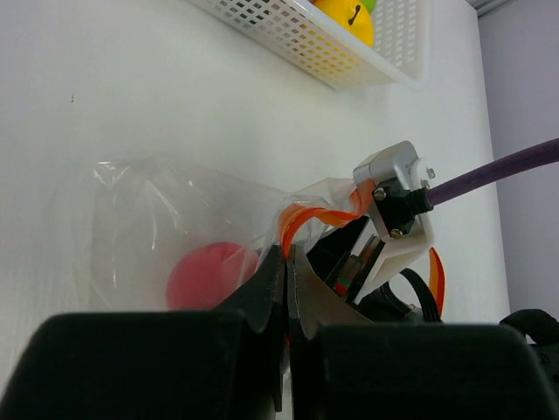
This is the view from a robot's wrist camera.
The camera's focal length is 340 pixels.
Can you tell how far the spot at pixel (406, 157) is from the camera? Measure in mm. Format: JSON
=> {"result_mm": 164}
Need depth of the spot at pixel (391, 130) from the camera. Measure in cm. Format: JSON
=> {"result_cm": 49.4}
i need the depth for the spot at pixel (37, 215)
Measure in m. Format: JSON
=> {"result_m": 0.231}
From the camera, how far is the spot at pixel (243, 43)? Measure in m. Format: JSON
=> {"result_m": 0.353}
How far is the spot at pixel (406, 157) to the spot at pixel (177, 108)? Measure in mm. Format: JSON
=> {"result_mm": 216}
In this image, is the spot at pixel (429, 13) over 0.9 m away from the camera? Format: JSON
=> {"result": false}
